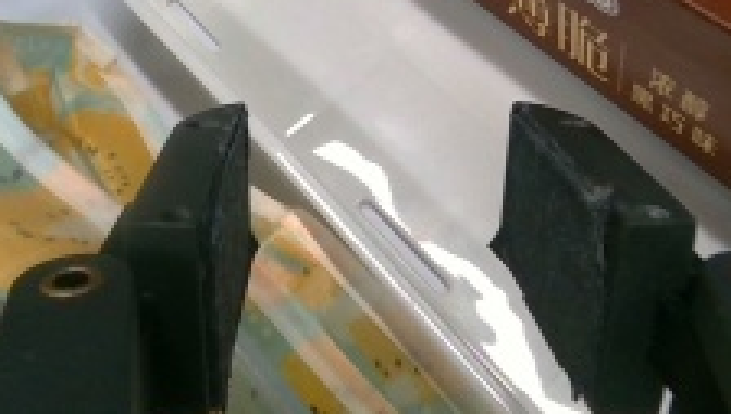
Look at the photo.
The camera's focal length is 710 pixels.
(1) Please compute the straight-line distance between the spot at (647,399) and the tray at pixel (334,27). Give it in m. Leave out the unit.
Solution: 0.173
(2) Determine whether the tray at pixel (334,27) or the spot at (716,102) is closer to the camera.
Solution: spot at (716,102)
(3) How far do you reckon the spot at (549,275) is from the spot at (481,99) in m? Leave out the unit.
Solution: 0.121
